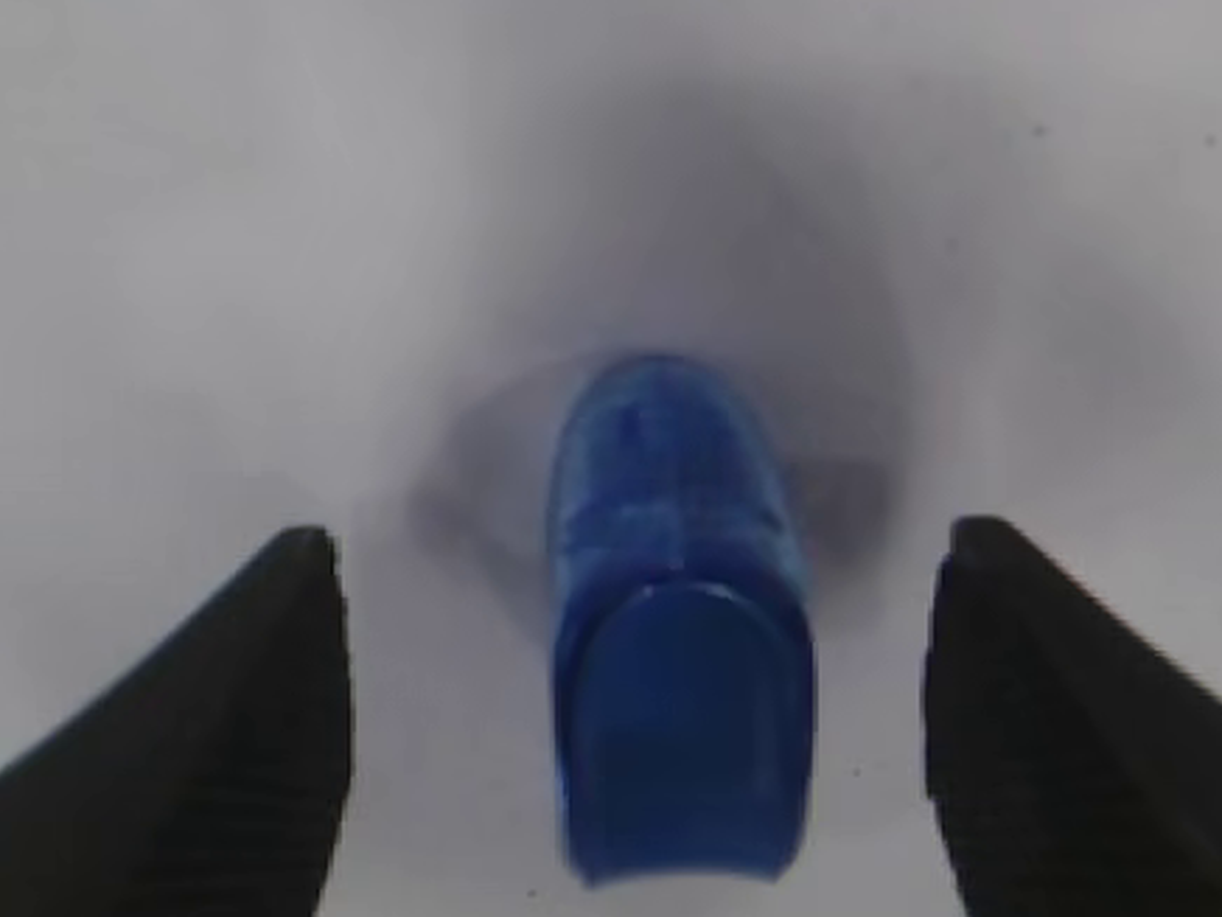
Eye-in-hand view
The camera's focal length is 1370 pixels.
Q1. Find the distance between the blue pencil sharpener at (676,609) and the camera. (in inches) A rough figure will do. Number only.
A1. 4

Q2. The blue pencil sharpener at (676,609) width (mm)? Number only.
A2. 18

